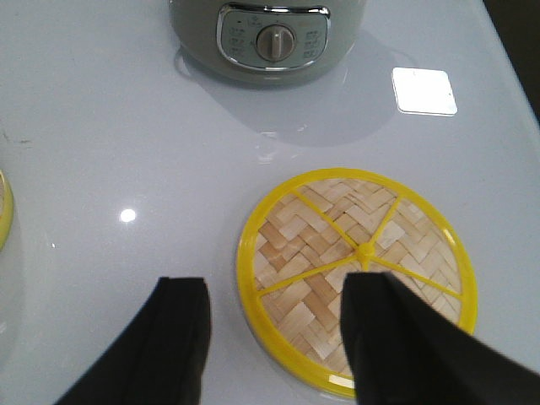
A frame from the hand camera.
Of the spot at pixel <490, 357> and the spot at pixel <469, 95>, the spot at pixel <490, 357> is higher.
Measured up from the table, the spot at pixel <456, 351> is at 29.8 cm.
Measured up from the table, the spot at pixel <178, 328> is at 28.2 cm.
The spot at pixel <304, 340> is 2.4 cm above the table.
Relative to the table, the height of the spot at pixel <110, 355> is 28.5 cm.
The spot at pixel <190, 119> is 0.0 cm above the table.
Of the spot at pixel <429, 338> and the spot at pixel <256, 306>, the spot at pixel <429, 338> is higher.
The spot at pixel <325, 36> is 8.5 cm above the table.
